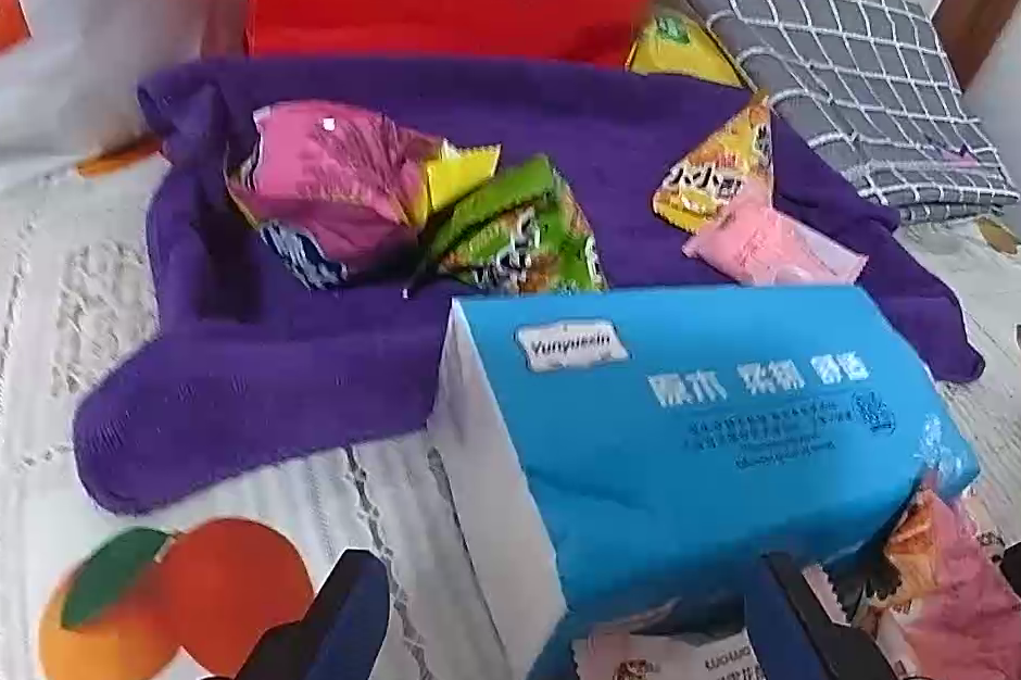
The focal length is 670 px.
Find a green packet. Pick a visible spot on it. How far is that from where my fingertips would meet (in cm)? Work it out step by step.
Where the fingertips would meet: pixel (562, 565), depth ≈ 13.1 cm
Green packet: pixel (520, 233), depth ≈ 21.7 cm
Forward = object depth − fingertip depth = 21.7 − 13.1 = 8.6 cm
Right of the fingertips ≈ -1.4 cm
Down from the fingertips ≈ -8.7 cm
Distance = √(forward² + right² + down²) = √(8.6² + (-1.4)² + (-8.7)²) = 12.3 cm
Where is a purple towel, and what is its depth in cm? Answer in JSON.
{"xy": [261, 369], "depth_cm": 16.6}
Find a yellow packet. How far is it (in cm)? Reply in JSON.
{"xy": [707, 178], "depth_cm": 31.7}
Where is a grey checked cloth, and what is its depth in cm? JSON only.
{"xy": [852, 65], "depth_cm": 46.7}
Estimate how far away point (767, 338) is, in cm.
18.8
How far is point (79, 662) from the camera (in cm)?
13.0
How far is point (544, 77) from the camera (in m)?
0.344
